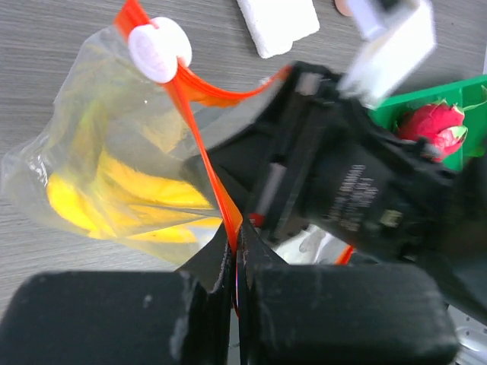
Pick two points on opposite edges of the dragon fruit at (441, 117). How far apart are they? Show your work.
Real size: about 7.4 cm
Edge pixels: (422, 106), (466, 132)
Size in the image = sqrt((466 - 422)^2 + (132 - 106)^2) = 51 px
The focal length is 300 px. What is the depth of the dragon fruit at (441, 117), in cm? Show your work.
Depth = focal length * real size / size in the image = 300 * 7.4 / 51 = 43.5 cm
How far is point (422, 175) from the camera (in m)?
0.127
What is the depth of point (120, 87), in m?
0.321
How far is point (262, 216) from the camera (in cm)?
15.6
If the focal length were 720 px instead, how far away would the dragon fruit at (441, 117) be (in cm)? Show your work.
Depth = focal length * real size / size in the image = 720 * 7.4 / 51 = 104.5 cm
